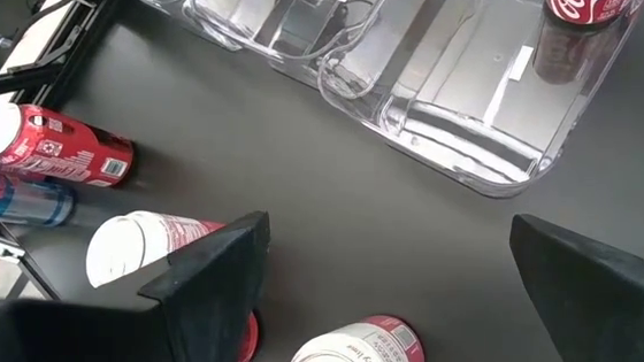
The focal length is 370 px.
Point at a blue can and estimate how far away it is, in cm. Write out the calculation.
Position in the image: (24, 202)
Edge pixels: (25, 223), (32, 182)
Size in pixels = √((32 - 25)² + (223 - 182)²) = 42 px
True size ≈ 5.1 cm
Depth = focal length · true size / size in pixels = 370 · 5.1 / 42 = 44.9 cm
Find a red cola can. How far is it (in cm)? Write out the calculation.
Position in the image: (45, 144)
Edge pixels: (52, 176), (65, 117)
Size in pixels = √((65 - 52)² + (176 - 117)²) = 60 px
True size ≈ 6.5 cm
Depth = focal length · true size / size in pixels = 370 · 6.5 / 60 = 40.1 cm
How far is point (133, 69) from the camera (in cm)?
51.4
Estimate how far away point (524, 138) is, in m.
0.317
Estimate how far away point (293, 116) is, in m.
0.402
